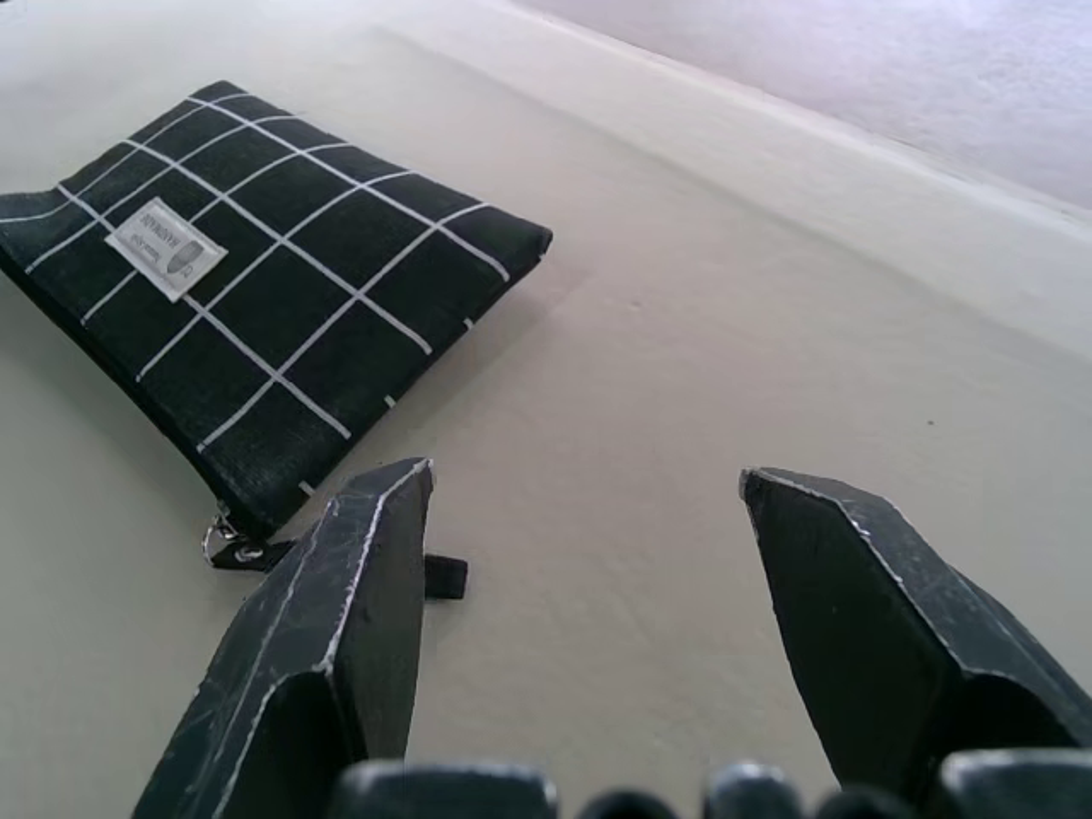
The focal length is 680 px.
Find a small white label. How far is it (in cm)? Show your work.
Position in the image: (157, 239)
Endpoints: (142, 272), (187, 223)
Span in pixels = sqrt((187 - 142)^2 + (272 - 223)^2) = 67 px
Real span: about 2.3 cm
Distance from the camera = focal length * real span / span in pixels = 680 * 2.3 / 67 = 23.3 cm
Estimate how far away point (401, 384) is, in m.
0.193
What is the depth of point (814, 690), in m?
0.079
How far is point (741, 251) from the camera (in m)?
0.205
